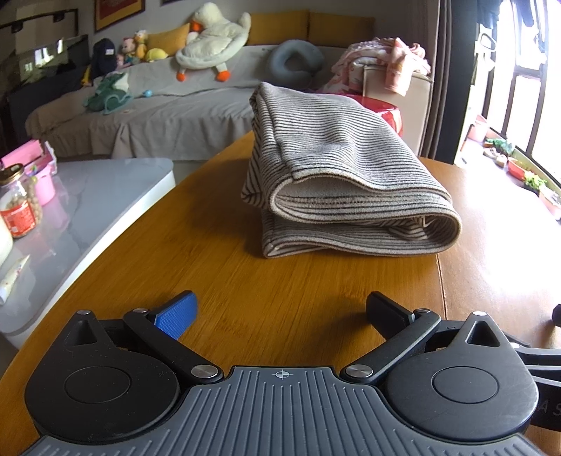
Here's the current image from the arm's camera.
sofa in view = yes
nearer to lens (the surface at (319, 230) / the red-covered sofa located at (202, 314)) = no red-covered sofa in view
folded grey-and-cream striped knit garment visible = yes
wooden worktop position in the image = (280, 280)
